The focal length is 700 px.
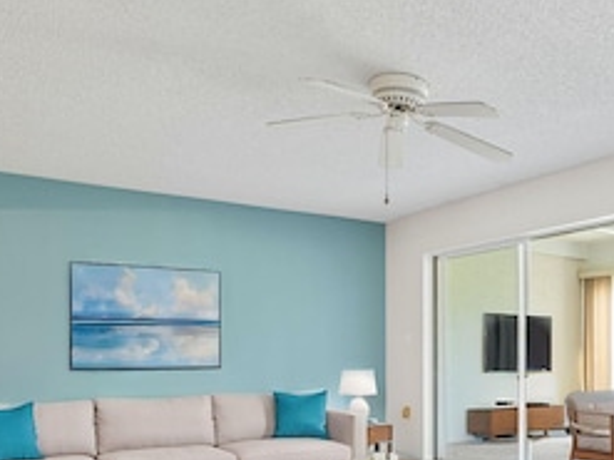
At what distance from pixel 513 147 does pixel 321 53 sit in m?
1.88

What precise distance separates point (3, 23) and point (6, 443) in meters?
2.96

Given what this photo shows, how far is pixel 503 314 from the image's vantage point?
8194 mm

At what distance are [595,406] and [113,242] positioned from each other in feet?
14.9

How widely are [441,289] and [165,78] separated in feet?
13.0

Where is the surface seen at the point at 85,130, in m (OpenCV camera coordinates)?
(-1.32, -0.58, 5.25)

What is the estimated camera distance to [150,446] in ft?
19.4

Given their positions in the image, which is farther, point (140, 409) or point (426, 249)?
point (426, 249)

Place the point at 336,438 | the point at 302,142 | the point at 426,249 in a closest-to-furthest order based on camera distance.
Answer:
the point at 302,142 < the point at 336,438 < the point at 426,249

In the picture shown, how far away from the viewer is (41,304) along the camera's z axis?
6.49m

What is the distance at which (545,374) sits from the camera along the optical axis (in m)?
8.49

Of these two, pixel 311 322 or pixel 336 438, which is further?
pixel 311 322

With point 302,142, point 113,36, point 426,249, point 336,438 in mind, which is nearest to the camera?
point 113,36

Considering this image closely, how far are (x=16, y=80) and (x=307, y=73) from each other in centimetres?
156

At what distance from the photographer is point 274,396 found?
6.37 metres

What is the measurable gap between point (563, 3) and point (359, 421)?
13.4 ft

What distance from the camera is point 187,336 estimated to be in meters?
6.87

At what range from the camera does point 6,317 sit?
21.0ft

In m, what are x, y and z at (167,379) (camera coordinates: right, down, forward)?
(-1.19, 1.38, 6.78)

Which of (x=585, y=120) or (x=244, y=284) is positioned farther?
(x=244, y=284)

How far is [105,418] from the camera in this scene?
19.5 ft

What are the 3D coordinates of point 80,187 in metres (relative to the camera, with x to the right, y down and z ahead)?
(-1.77, -0.28, 6.76)

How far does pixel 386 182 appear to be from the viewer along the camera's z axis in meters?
5.97
